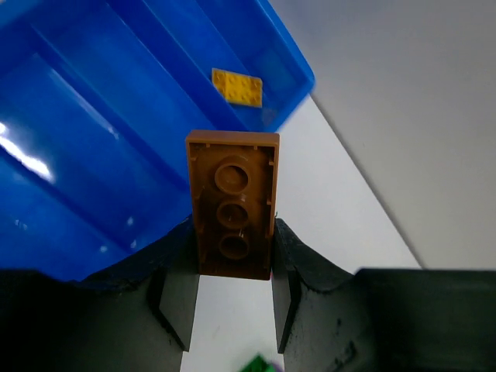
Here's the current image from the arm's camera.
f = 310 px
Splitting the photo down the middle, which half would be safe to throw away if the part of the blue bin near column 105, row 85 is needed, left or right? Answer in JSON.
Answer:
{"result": "right"}
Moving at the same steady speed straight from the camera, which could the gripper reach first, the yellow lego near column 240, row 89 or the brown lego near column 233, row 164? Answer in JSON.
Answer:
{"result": "the brown lego"}
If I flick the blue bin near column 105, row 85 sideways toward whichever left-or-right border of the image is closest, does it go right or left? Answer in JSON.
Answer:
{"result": "left"}
